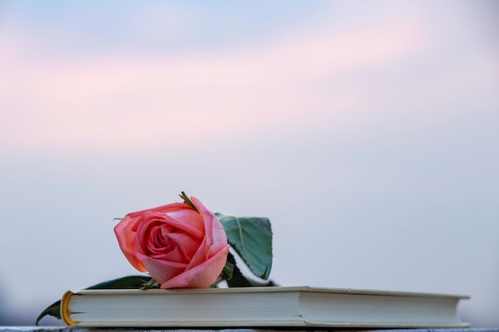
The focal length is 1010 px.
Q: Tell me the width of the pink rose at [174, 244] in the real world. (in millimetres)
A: 58 mm
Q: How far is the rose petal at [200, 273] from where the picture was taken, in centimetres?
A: 49.5 cm
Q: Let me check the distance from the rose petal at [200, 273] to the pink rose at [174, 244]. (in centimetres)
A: 2.1 cm
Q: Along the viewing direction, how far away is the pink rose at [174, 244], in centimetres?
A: 50.5 cm
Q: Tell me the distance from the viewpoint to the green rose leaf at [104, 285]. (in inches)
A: 23.5 in
